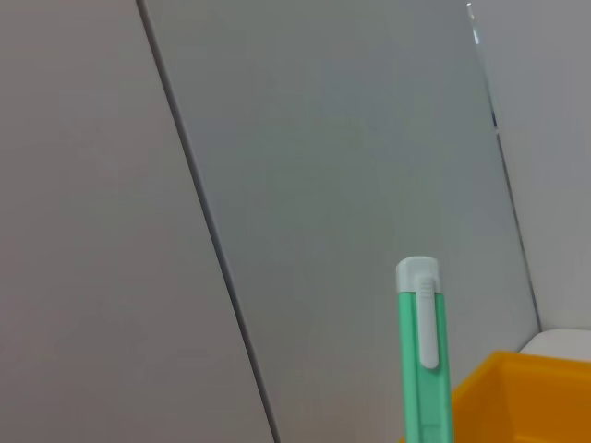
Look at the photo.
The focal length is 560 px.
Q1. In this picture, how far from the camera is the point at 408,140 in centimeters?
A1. 52.9 cm

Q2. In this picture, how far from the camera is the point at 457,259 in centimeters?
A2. 57.1 cm

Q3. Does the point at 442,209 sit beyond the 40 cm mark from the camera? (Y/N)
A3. Y

